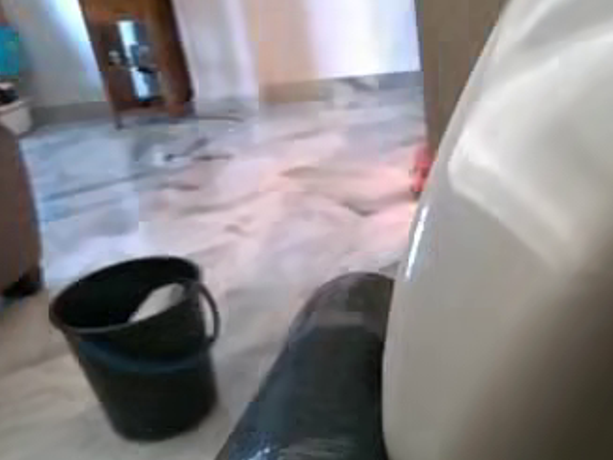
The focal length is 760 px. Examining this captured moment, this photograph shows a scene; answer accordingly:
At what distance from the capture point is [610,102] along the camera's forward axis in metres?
0.07

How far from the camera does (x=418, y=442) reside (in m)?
0.06

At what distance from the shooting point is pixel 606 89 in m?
0.07

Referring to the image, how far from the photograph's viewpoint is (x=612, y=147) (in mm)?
69
